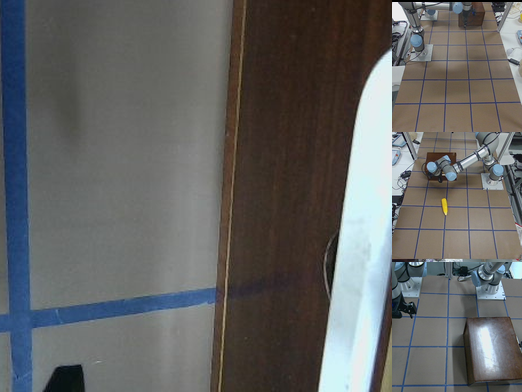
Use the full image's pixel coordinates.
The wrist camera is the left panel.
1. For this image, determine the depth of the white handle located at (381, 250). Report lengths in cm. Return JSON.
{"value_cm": 12.7}
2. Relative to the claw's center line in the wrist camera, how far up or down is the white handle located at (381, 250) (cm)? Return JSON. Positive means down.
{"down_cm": -4.5}
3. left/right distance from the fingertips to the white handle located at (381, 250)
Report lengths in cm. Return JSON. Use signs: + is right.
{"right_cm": 3.1}
